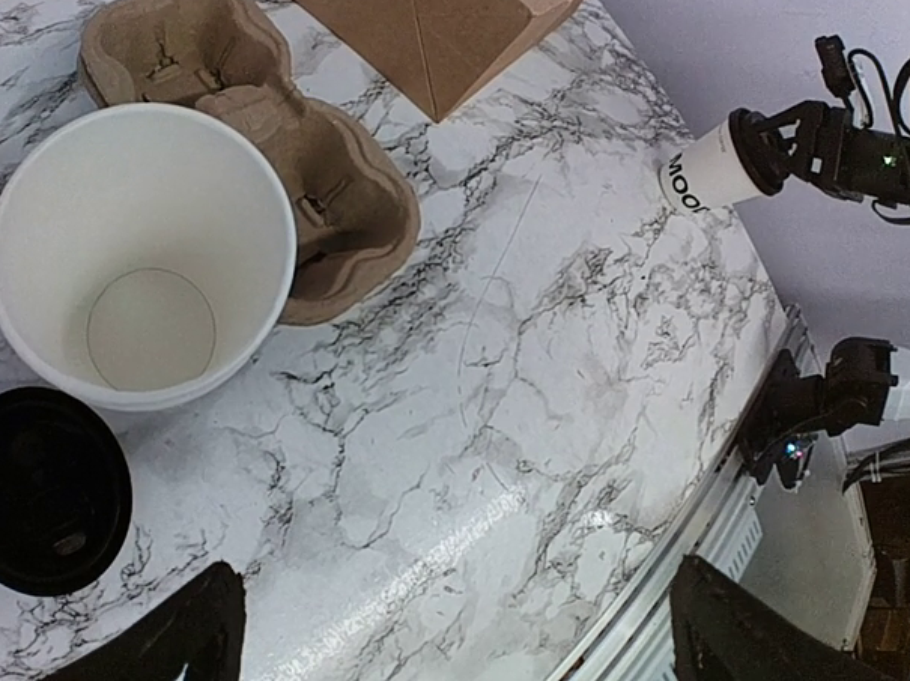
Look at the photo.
In this camera frame, the fingers aim at the cup near (143, 230) once they move up.
Measured from the fingertips, the black lid near (45, 481) is 19.9cm away.
Lining my fingers up with the cup near (143, 230) takes a sideways move of 12.8cm left.
Ignoring sideways offset, the cup near (143, 230) is ahead of the fingertips along the gripper's pointing direction by 11.8cm.
